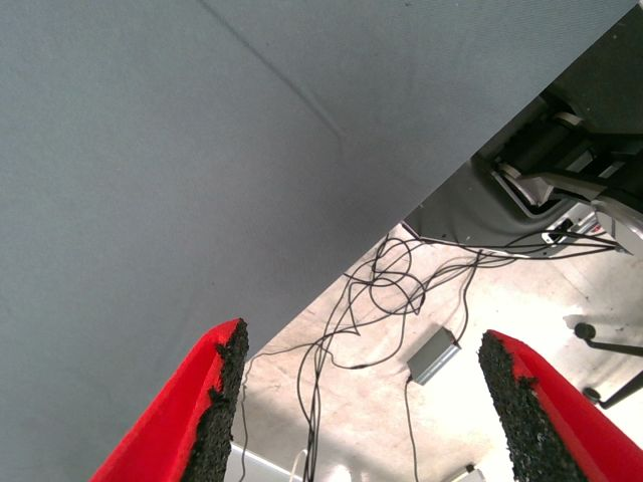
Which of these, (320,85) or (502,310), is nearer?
(320,85)

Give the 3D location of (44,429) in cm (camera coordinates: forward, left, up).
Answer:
(29.9, 22.0, -14.3)

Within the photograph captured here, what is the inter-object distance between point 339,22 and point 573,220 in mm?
926

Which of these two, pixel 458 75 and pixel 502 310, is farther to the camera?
pixel 502 310

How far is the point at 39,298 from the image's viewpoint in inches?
9.84

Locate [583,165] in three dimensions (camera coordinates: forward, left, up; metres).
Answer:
(0.748, -0.493, 0.154)

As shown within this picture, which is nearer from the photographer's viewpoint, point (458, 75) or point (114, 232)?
point (458, 75)

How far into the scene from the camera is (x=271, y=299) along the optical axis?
0.877 ft

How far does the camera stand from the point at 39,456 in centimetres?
31.2

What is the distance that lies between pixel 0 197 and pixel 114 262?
2.70 inches

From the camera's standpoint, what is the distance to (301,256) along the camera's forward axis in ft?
0.835

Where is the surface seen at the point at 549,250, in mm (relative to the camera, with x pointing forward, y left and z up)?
(942, -536, -14)

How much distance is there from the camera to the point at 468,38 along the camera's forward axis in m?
0.207

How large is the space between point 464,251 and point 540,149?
1.831 ft

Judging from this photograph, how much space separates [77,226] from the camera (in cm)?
23.1

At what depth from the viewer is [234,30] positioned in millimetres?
194

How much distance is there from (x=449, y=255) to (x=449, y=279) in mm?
97

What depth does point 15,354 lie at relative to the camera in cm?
26.7

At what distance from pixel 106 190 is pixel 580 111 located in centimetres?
89.3

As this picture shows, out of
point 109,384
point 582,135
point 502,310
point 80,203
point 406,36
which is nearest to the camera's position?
point 406,36

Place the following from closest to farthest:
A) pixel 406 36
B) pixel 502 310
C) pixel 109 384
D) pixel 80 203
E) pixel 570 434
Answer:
1. pixel 570 434
2. pixel 406 36
3. pixel 80 203
4. pixel 109 384
5. pixel 502 310

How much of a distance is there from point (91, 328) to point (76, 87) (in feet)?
0.511

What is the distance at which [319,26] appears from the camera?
19.7 cm
